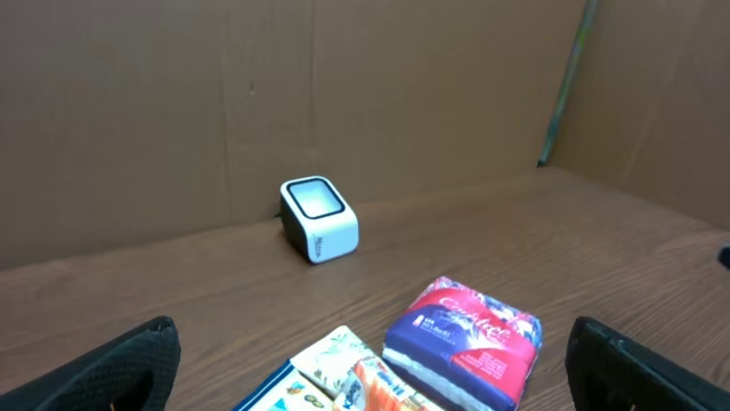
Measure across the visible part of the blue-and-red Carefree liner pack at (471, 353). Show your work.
True span ≈ 12.9 cm
Edges: (397, 321), (526, 377)
Apparent span = √((526 - 397)² + (377 - 321)²) = 141 px
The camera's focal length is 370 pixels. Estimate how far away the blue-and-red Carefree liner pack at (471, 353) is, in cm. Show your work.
Depth = focal length × true span / apparent span = 370 × 12.9 / 141 = 33.9 cm
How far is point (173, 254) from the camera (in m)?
0.55
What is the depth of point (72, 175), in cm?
49.3
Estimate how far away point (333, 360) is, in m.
0.36
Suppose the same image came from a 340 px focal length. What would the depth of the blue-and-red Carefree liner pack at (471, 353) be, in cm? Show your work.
Depth = focal length × true span / apparent span = 340 × 12.9 / 141 = 31.1 cm
